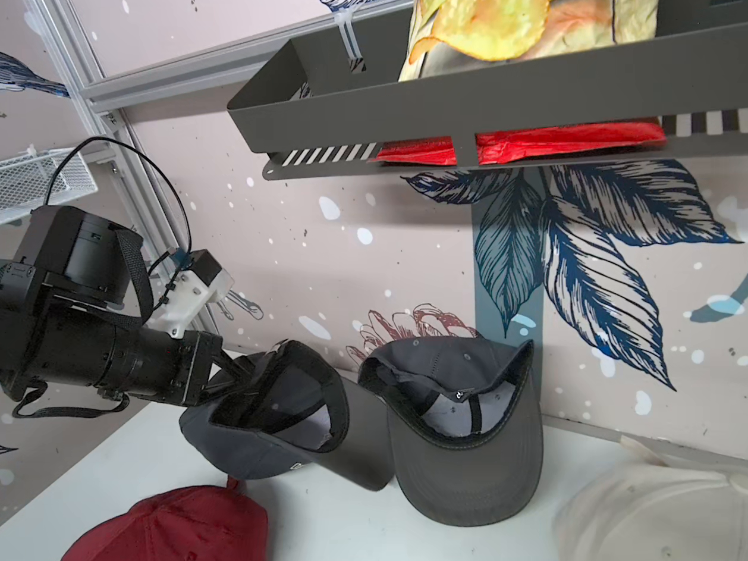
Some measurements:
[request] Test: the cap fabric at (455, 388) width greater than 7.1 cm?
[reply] yes
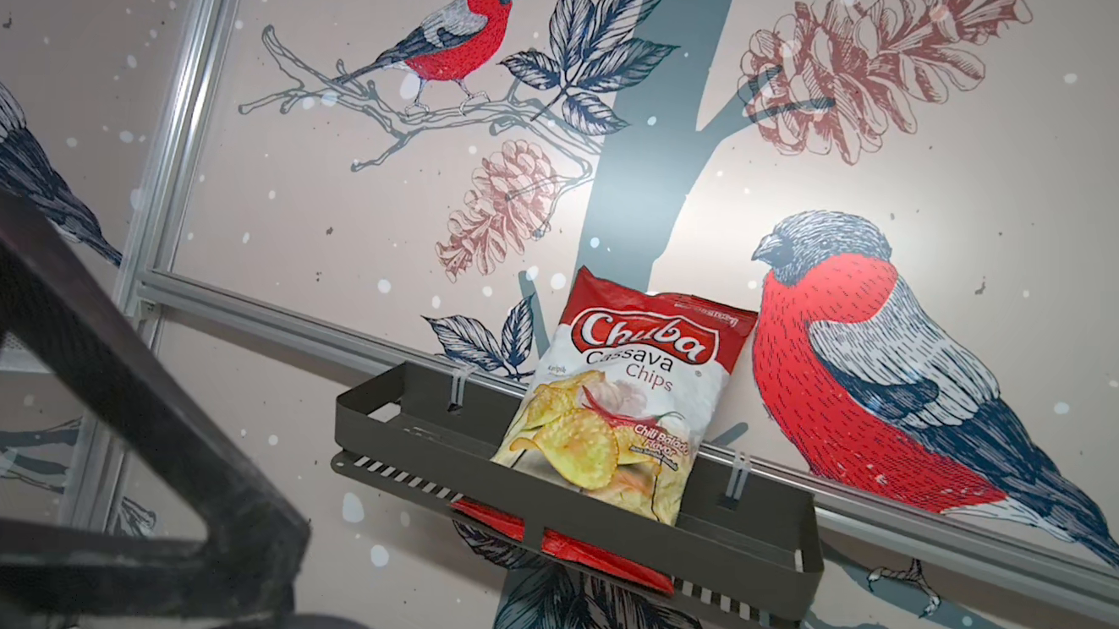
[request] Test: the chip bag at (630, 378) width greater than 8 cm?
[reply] yes
